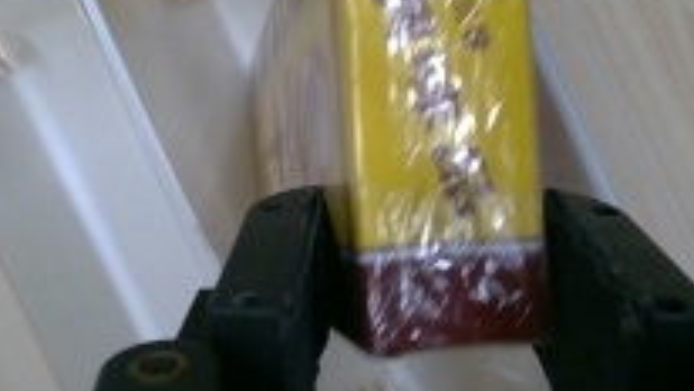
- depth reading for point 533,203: 3 in
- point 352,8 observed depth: 3 in
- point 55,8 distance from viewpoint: 7 in
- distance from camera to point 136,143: 8 in
